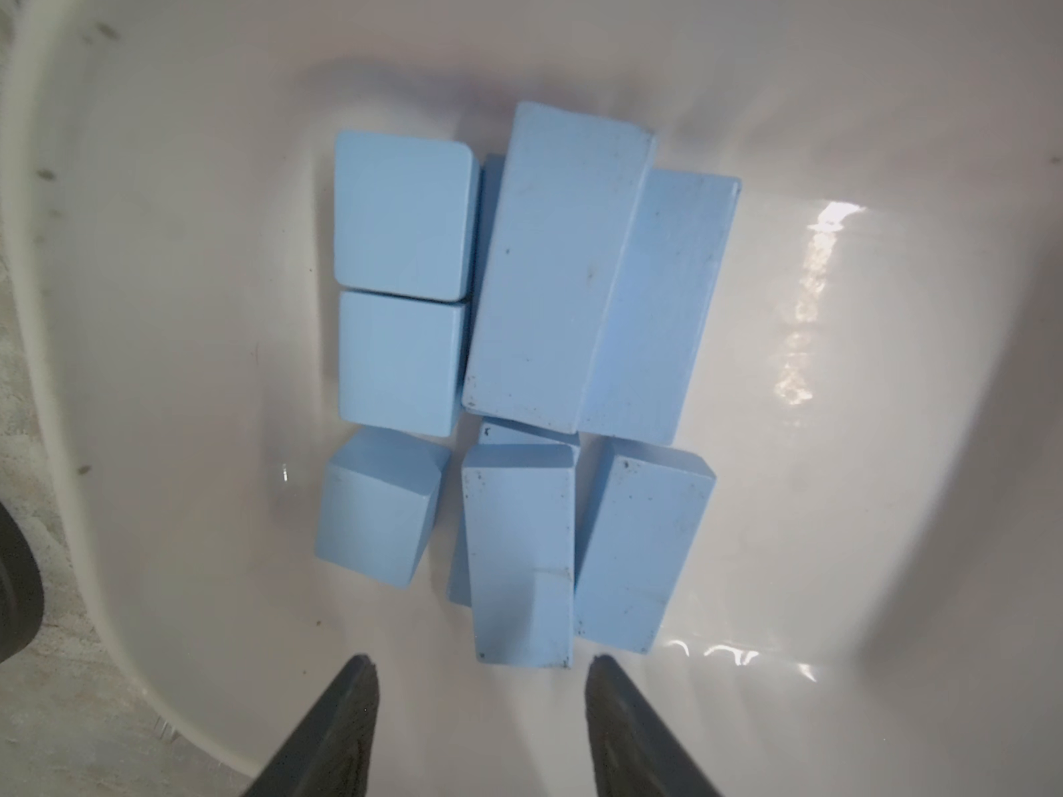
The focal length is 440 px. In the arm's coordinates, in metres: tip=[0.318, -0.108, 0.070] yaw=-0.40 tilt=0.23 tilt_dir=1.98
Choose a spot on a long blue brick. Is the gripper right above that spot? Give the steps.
Long blue brick: at (579, 161)
Where the gripper would land: (501, 579)
Offset right in the picture: about 0.015 m
Offset up in the picture: about 0.096 m
Picture right, in the arm's axes = (cos(yaw), sin(yaw)) = (cos(-0.40), sin(-0.40)) = (0.921, -0.389)
Picture up, in the arm's axes = (-sin(yaw), cos(yaw)) = (0.389, 0.921)
Move = offset right * picture right + offset up * picture up = 0.015 * (0.921, -0.389) + 0.096 * (0.389, 0.921) = (0.051, 0.083) m
Target = tip + move = (0.318, -0.108) + (0.051, 0.083) = (0.369, -0.025) m
Length of the move = sqrt(0.051^2 + 0.083^2) = 0.097 m
Lined up (within 0.02 m)? 0.097 >= 0.02, so no
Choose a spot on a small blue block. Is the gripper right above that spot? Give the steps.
Small blue block: at (384, 474)
Where the gripper would land: (501, 579)
Offset right in the picture: about -0.032 m
Offset up in the picture: about 0.029 m
Picture right, in the arm's axes = (cos(yaw), sin(yaw)) = (cos(-0.40), sin(-0.40)) = (0.921, -0.389)
Picture up, in the arm's axes = (-sin(yaw), cos(yaw)) = (0.389, 0.921)
Move = offset right * picture right + offset up * picture up = -0.032 * (0.921, -0.389) + 0.029 * (0.389, 0.921) = (-0.018, 0.039) m
Target = tip + move = (0.318, -0.108) + (-0.018, 0.039) = (0.300, -0.069) m
Length of the move = sqrt((-0.018)^2 + 0.039^2) = 0.043 m
Lined up (within 0.02 m)? 0.043 >= 0.02, so no
